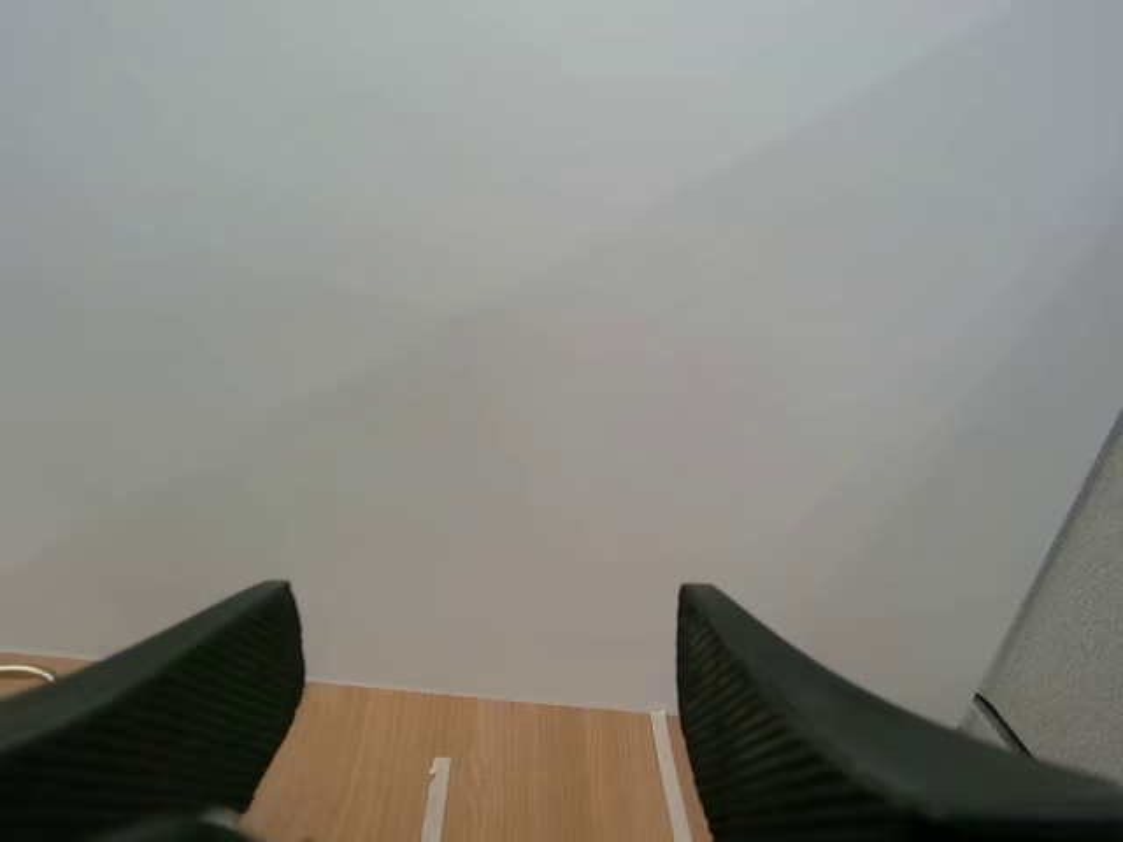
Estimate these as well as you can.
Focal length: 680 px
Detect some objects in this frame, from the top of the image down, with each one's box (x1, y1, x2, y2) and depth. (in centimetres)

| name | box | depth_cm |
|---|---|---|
| white tape strip | [651, 712, 691, 842] | 48.1 |
| white tape strip | [421, 758, 451, 842] | 46.8 |

